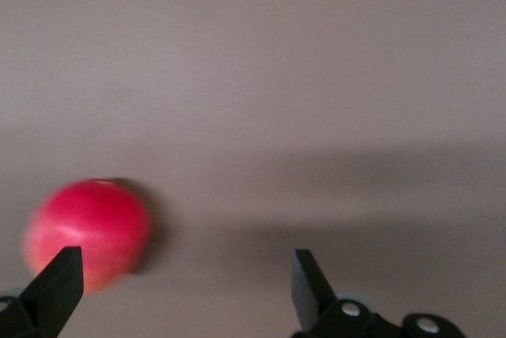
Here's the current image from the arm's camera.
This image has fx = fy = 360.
Operator: In this picture, the red fruit at (x=94, y=215) is left of the gripper or right?
(A) right (B) left
Robot: (B) left
Operator: How far ahead along the tool axis is the red fruit at (x=94, y=215) from the TCP?
(A) 7 cm (B) 4 cm
Robot: (A) 7 cm
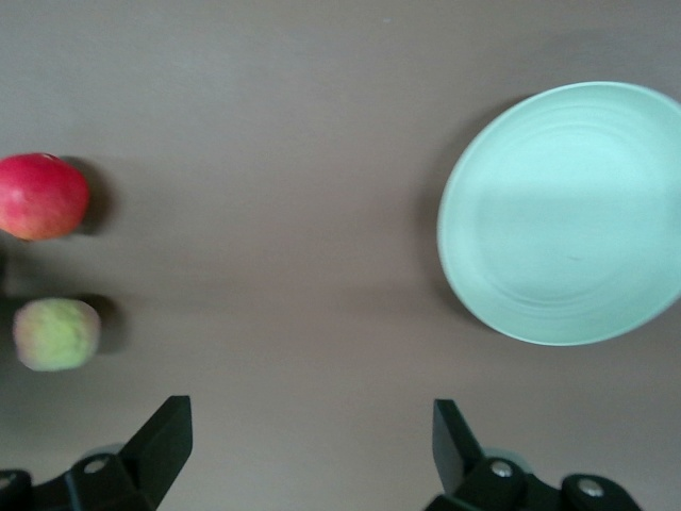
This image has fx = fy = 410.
Operator: In this picture, the red fruit at (x=44, y=192) is left of the gripper or right?
(A) right (B) left
Robot: (B) left
Operator: How far ahead along the tool axis is the red fruit at (x=44, y=192) from the TCP?
(A) 20 cm (B) 32 cm (C) 8 cm (D) 12 cm
Robot: (A) 20 cm
